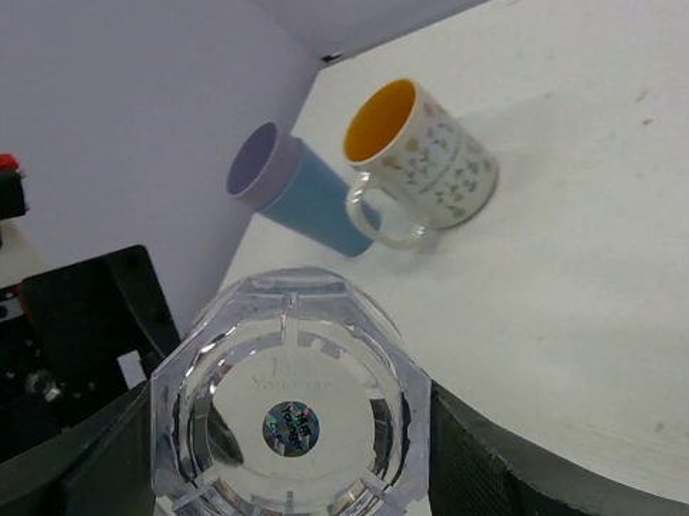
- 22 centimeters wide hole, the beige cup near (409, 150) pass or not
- yes
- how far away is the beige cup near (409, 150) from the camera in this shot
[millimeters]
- 453 millimeters
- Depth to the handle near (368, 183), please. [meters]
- 0.478 meters
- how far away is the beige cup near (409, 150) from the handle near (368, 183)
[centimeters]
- 4.5 centimeters
